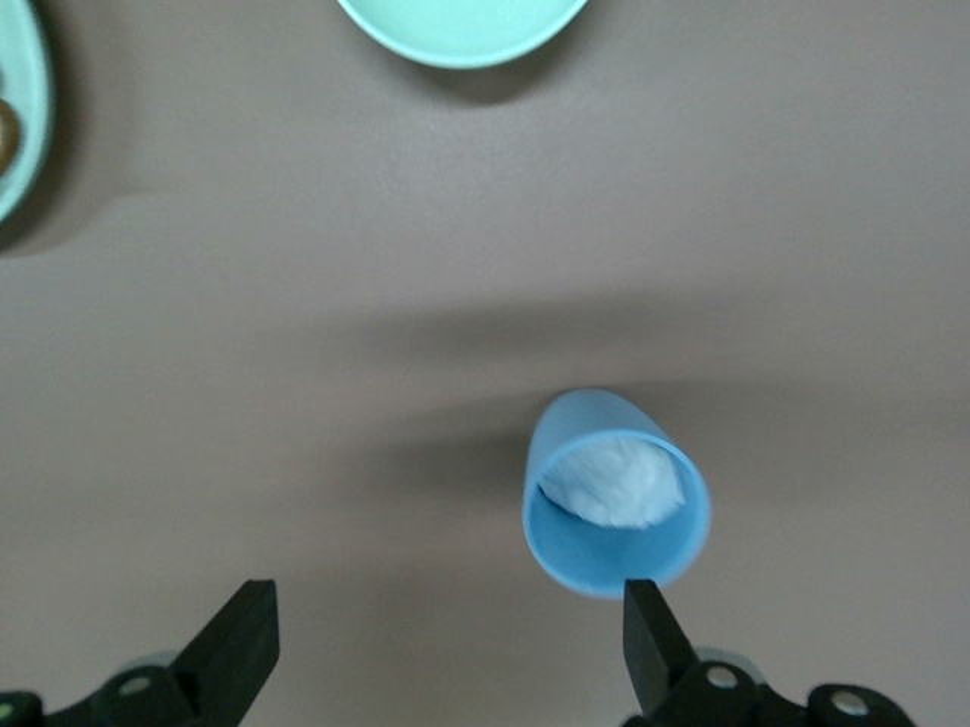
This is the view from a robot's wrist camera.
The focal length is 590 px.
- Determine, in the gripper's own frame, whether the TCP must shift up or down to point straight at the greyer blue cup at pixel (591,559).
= down
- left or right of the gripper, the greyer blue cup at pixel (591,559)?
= right
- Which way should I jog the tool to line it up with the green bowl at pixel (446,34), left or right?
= left
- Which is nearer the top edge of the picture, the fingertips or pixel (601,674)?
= the fingertips
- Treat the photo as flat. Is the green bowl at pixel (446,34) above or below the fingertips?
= above
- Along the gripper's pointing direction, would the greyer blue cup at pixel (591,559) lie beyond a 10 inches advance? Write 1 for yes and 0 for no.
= 0
